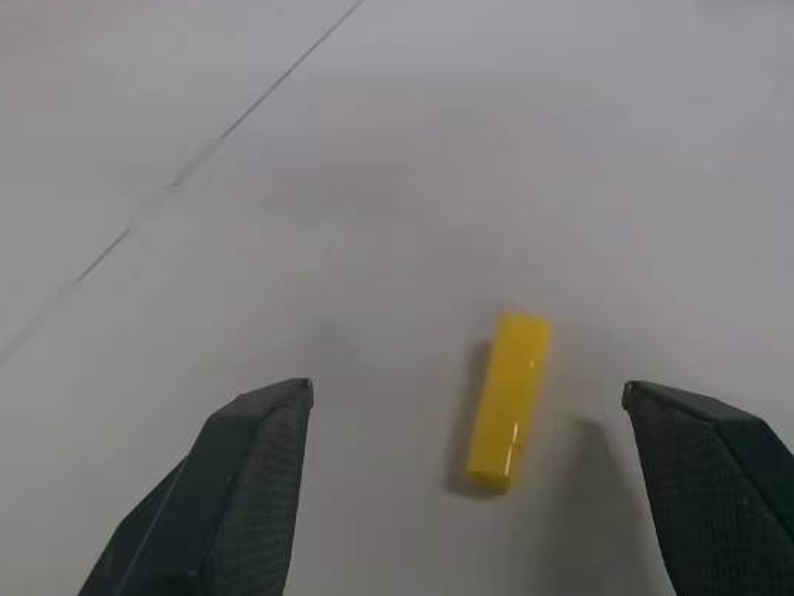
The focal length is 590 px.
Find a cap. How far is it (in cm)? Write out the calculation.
Location: (509, 400)
Endpoints: (484, 490), (527, 314)
Apparent span = sqrt((527 - 484)^2 + (490 - 314)^2) = 181 px
True span ≈ 3.6 cm
Distance = focal length * true span / apparent span = 590 * 3.6 / 181 = 11.7 cm
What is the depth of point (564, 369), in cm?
12.1
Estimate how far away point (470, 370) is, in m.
0.124
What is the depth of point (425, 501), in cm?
11.0
